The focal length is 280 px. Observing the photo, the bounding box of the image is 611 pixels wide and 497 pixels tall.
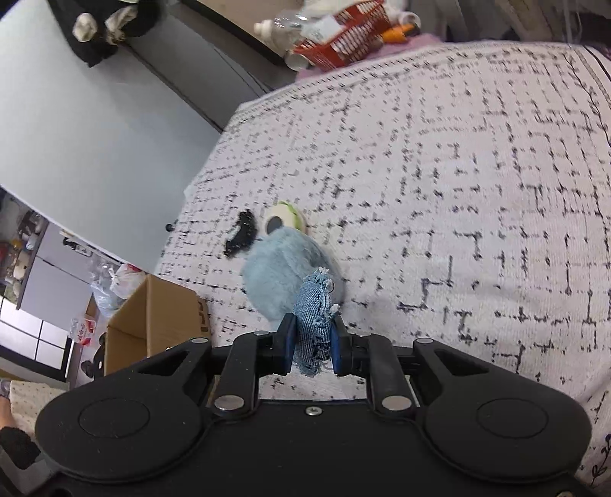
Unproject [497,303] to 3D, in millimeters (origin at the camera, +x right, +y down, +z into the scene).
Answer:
(134, 38, 175)

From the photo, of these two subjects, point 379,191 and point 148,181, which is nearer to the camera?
point 379,191

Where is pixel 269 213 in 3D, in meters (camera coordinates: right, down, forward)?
(-0.052, -0.045, 0.334)

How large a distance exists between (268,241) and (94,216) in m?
1.312

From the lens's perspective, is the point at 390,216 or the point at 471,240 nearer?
the point at 471,240

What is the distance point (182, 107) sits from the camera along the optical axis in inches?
53.16

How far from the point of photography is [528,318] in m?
0.157

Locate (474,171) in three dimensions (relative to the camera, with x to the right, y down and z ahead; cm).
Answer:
(14.9, -7.5, 22.7)

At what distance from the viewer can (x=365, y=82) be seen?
1.263 feet

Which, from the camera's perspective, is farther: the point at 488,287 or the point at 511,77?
the point at 511,77

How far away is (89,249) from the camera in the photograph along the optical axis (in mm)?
1244

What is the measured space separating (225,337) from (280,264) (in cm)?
16.8

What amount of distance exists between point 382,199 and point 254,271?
0.476 ft

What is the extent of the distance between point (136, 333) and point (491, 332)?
1.530 ft

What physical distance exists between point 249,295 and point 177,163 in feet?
4.729

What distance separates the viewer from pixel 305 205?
1.135 feet

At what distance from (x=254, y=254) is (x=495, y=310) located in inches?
7.81

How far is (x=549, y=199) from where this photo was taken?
175 millimetres

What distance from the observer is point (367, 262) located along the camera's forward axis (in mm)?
255

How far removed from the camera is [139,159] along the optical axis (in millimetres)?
1210

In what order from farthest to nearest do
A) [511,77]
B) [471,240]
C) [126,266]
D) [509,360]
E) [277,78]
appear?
[126,266]
[277,78]
[511,77]
[471,240]
[509,360]

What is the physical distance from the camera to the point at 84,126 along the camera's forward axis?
36.88 inches

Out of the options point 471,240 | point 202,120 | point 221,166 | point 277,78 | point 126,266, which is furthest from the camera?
point 202,120
